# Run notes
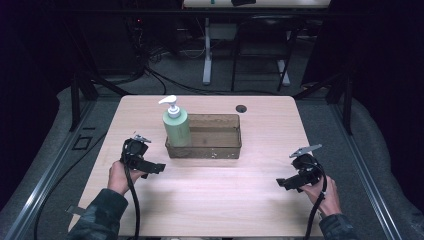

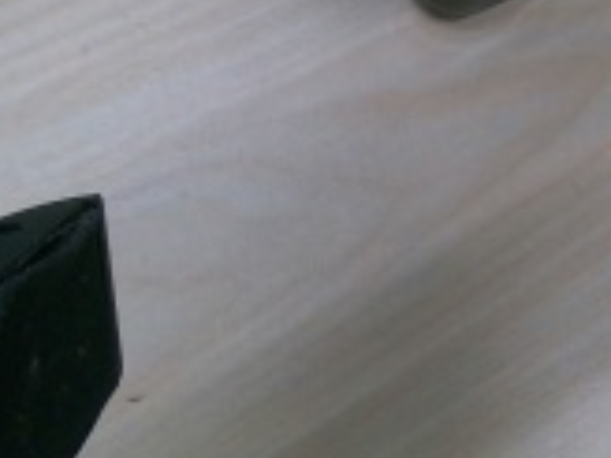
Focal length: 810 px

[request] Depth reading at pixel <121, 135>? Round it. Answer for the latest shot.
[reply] Roughly 7 inches from the viewpoint.
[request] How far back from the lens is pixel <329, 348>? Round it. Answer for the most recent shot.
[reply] Close to 7 inches.
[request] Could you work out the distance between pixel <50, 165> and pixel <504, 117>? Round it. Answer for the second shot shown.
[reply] It's about 4 inches.
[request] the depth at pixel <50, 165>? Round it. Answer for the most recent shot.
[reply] The depth is 7 inches.
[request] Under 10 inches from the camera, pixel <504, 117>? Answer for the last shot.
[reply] Yes.
